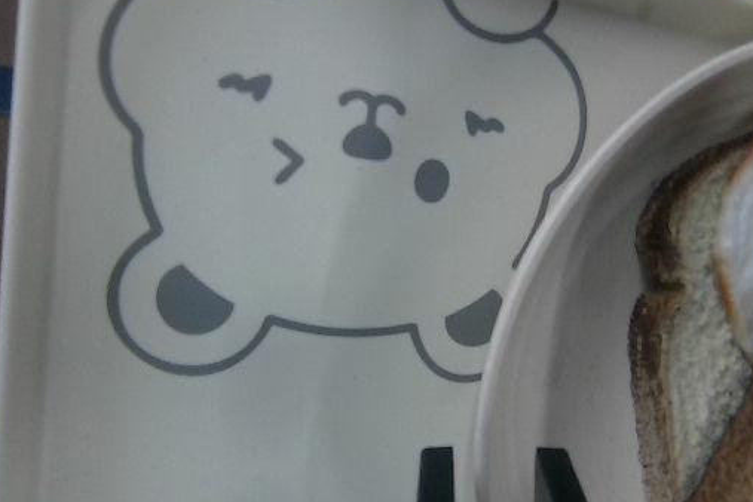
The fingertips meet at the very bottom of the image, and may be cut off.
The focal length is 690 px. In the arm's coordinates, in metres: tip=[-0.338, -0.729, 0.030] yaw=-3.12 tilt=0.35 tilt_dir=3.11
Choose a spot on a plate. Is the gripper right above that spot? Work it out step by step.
Plate: pixel (557, 391)
Spot straight below the gripper: (494, 493)
Gap right in the picture ≈ 0.027 m
Gap up in the picture ≈ 0.014 m
Picture right, in the arm's axes = (cos(yaw), sin(yaw)) = (cos(-3.12), sin(-3.12)) = (-1.000, -0.022)
Picture up, in the arm's axes = (-sin(yaw), cos(yaw)) = (0.022, -1.000)
Move = gap right * picture right + gap up * picture up = 0.027 * (-1.000, -0.022) + 0.014 * (0.022, -1.000) = (-0.027, -0.015) m
Goal = tip + move = (-0.338, -0.729) + (-0.027, -0.015) = (-0.365, -0.744) m
Distance to move = sqrt((-0.027)^2 + (-0.015)^2) = 0.031 m
Lined up (within 0.02 m)? 0.031 >= 0.02, so no
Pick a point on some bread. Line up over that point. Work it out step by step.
Bread: pixel (685, 400)
Spot straight below the gripper: (494, 493)
Gap right in the picture ≈ 0.056 m
Gap up in the picture ≈ 0.013 m
Picture right, in the arm's axes = (cos(yaw), sin(yaw)) = (cos(-3.12), sin(-3.12)) = (-1.000, -0.022)
Picture up, in the arm's axes = (-sin(yaw), cos(yaw)) = (0.022, -1.000)
Move = gap right * picture right + gap up * picture up = 0.056 * (-1.000, -0.022) + 0.013 * (0.022, -1.000) = (-0.056, -0.014) m
Goal = tip + move = (-0.338, -0.729) + (-0.056, -0.014) = (-0.394, -0.743) m
Distance to move = sqrt((-0.056)^2 + (-0.014)^2) = 0.058 m
Lined up to begin with (within 0.02 m)? 0.058 >= 0.02, so no
